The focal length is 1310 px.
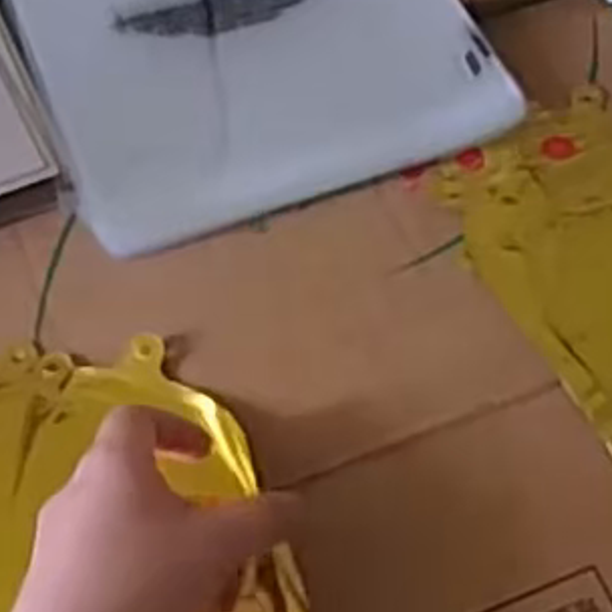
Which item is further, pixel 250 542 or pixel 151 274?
pixel 151 274

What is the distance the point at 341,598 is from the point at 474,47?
28.3 cm

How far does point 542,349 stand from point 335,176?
12.8 cm

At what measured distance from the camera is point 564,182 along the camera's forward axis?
1.935 ft

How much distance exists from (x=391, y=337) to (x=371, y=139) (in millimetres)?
105

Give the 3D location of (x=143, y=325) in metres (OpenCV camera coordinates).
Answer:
(-0.068, 0.008, 0.561)

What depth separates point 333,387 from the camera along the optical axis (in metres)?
0.535

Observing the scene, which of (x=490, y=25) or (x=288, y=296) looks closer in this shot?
(x=288, y=296)

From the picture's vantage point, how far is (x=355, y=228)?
58.1 cm

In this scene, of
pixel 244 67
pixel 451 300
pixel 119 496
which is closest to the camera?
pixel 119 496

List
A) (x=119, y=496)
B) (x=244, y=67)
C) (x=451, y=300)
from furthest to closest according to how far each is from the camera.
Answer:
(x=244, y=67) > (x=451, y=300) > (x=119, y=496)

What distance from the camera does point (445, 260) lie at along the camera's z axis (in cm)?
56.9

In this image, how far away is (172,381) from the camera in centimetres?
52.7

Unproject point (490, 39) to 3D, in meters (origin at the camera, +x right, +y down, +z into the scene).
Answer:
(0.091, -0.132, 0.641)

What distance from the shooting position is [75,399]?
1.749ft

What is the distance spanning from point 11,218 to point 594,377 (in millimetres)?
266

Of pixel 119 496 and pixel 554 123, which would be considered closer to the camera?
pixel 119 496

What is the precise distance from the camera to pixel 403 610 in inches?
18.59

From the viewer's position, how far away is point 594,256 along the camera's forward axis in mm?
566

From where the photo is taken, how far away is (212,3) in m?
0.656

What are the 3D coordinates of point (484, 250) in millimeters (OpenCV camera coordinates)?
(78, -24, 570)

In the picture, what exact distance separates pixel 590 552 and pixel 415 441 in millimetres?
79

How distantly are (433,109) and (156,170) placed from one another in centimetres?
13.1
